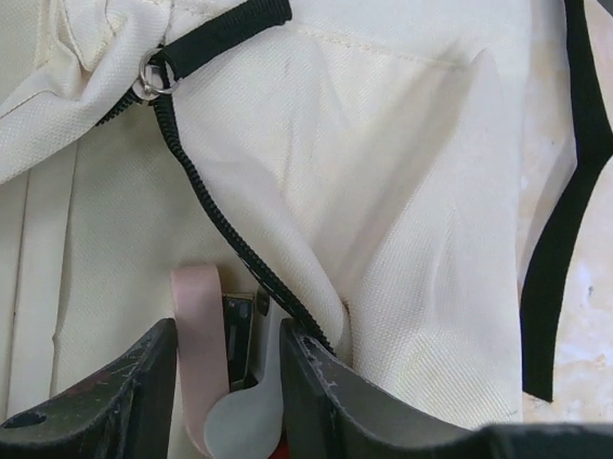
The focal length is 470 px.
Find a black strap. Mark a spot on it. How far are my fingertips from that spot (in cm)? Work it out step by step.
Where the fingertips would meet: pixel (229, 327), depth ≈ 14.9 cm
Black strap: pixel (546, 276), depth ≈ 26.5 cm
Forward = object depth - fingertip depth = 26.5 - 14.9 = 11.6 cm
Right of the fingertips ≈ 17.8 cm
Down from the fingertips ≈ -1.3 cm
Distance = sqrt(forward^2 + right^2 + down^2) = sqrt(11.6^2 + 17.8^2 + (-1.3)^2) = 21.3 cm
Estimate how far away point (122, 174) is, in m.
0.16
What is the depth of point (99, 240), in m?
0.16
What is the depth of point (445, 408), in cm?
14.8
